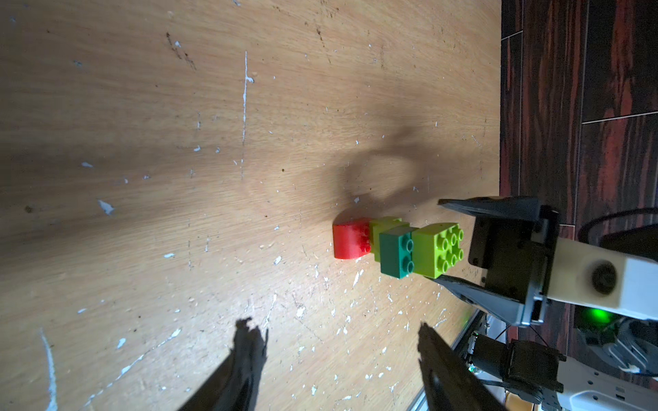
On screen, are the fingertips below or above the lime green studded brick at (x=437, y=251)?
Below
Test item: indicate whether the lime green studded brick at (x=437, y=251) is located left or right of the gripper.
Right
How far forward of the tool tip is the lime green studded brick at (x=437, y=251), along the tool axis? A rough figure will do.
Approx. 0.09 metres
